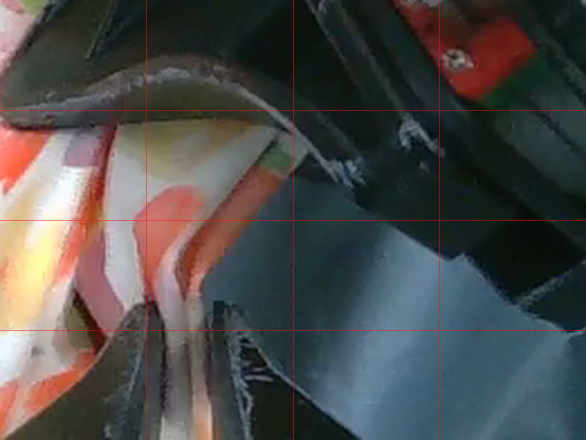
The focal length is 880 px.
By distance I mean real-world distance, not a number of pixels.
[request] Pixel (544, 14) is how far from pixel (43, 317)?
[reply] I get 4.7 in.
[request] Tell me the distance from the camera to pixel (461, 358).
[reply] That's 9.7 in.
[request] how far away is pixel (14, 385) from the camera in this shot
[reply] Approximately 6.7 in.
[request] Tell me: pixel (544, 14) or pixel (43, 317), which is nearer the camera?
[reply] Pixel (544, 14), I think.
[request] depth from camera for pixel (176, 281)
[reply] 5.9 in, roughly.
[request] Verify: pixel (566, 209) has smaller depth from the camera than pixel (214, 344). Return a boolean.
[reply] True
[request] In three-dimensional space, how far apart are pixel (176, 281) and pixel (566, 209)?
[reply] Somewhere around 2.7 in.
